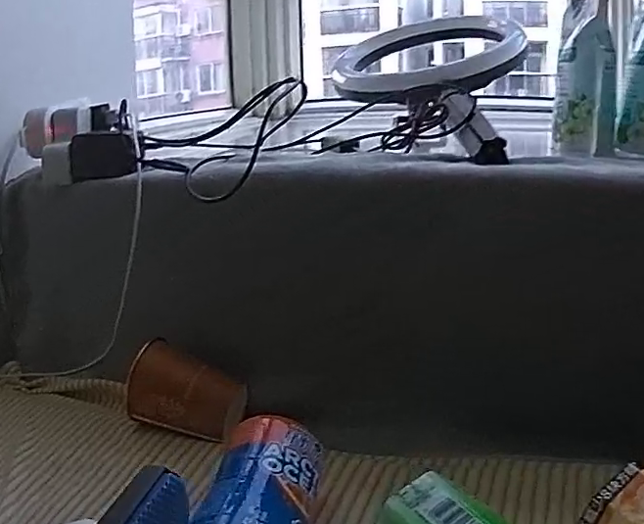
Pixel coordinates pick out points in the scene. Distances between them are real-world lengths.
[INFO] line length point 435,333 to point 582,498: 15.7 cm
[INFO] sensor-to-point 435,333 distance: 42.5 cm
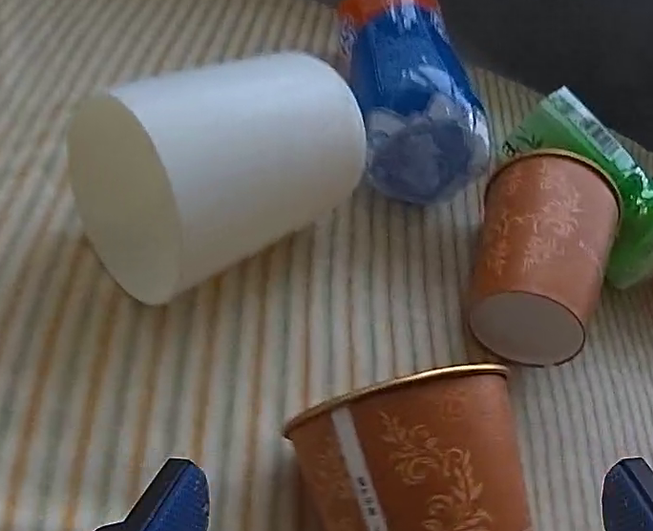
[INFO] line length point 519,76 to point 158,16: 30.8 cm
[INFO] sensor-to-point 375,167 distance: 26.2 cm
